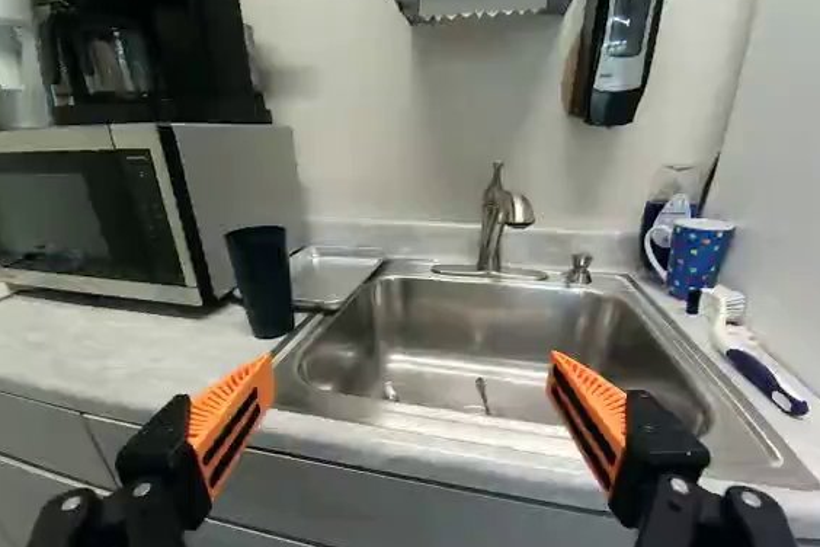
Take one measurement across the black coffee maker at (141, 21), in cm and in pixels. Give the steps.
Real span: about 32.9 cm
Opposite edges: (41, 23), (241, 21)
Apparent span = sqrt((241 - 41)^2 + (23 - 21)^2) = 200 px
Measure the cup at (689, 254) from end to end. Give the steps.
Real span: about 12.7 cm
Opposite edges: (689, 218), (689, 288)
Apparent span = 288 - 218 = 70 px
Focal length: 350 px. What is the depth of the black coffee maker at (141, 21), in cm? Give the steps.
Depth = focal length * real span / apparent span = 350 * 32.9 / 200 = 57.6 cm
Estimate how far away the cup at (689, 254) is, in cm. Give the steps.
Depth = focal length * real span / apparent span = 350 * 12.7 / 70 = 63.5 cm
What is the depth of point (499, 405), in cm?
70.1
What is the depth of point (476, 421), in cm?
38.6
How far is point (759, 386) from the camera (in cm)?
41.7
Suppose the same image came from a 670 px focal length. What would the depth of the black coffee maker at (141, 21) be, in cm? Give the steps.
Depth = focal length * real span / apparent span = 670 * 32.9 / 200 = 110.2 cm
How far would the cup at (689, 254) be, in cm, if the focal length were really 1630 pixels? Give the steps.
Depth = focal length * real span / apparent span = 1630 * 12.7 / 70 = 295.7 cm
